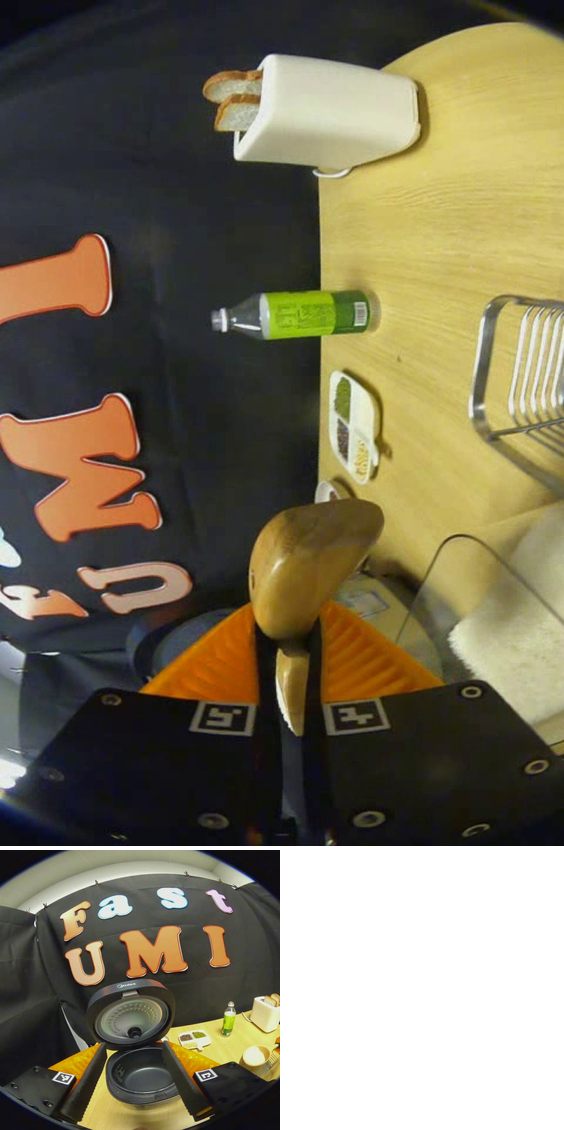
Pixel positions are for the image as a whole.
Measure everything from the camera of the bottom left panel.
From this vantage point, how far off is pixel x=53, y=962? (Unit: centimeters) It's about 80.8 cm away.
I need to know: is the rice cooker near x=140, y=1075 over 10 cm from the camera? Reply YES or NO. YES
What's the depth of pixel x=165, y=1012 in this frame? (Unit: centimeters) Maybe 31.7 cm.
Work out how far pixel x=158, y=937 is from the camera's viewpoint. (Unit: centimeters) Depth: 63.9 cm.
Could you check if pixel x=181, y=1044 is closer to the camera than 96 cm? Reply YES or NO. YES
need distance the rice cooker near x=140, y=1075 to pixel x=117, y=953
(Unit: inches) 28.0 in or so.
